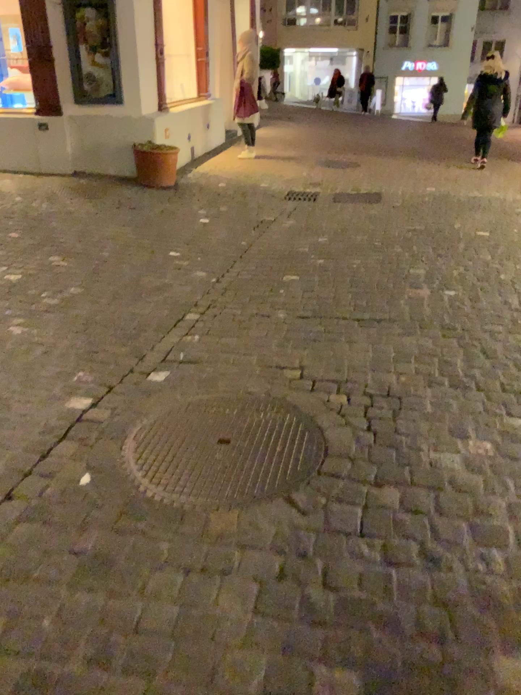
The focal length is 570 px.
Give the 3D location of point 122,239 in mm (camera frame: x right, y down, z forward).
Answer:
(-1096, -806, 4566)

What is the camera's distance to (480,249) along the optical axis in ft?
14.5

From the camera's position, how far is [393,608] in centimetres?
144

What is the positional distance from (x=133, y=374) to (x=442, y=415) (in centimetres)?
135

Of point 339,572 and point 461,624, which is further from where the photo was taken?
point 339,572

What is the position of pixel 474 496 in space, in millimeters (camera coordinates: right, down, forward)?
(683, 497, 1814)

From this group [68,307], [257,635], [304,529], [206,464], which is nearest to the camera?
[257,635]

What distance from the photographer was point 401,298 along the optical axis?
3441 millimetres

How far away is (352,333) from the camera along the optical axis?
9.77 ft

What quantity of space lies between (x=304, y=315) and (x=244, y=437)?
1.24 m

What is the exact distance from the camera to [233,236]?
4727 millimetres

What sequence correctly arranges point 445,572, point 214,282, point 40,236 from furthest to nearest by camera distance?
point 40,236
point 214,282
point 445,572

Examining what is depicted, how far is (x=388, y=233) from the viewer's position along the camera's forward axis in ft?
15.9

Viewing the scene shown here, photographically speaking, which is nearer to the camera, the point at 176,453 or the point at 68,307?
the point at 176,453

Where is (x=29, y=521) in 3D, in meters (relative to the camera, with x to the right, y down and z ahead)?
(-0.70, 0.55, 1.74)

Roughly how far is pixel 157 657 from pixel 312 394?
1.29 m

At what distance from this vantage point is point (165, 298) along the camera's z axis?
344 cm

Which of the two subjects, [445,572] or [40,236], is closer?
[445,572]

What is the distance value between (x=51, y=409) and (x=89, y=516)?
0.70 meters

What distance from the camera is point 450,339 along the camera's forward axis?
9.58 feet

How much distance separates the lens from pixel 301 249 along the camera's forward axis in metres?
4.38

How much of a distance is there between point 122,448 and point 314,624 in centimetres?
97

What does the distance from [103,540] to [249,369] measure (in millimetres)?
1150
